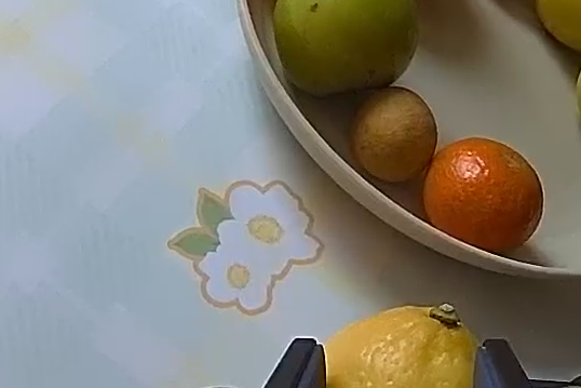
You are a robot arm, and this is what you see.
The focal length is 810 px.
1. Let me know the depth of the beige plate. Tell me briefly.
Maybe 31.2 cm.
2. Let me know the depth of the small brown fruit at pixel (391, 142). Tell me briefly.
Maybe 24.1 cm.
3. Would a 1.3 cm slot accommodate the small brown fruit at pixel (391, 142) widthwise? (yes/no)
no
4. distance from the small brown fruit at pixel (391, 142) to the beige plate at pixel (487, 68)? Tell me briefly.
~8.5 cm
